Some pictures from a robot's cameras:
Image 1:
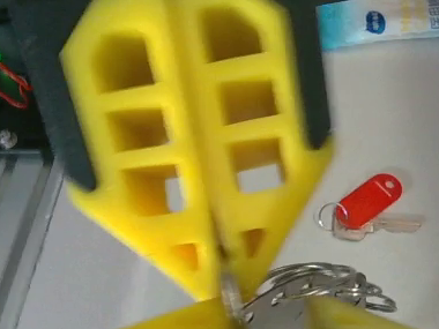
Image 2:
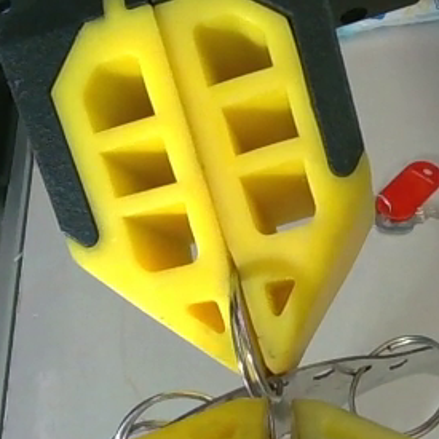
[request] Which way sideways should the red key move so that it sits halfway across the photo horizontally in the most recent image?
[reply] Left.
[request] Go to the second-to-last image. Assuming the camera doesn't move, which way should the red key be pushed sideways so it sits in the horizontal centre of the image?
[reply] Left.
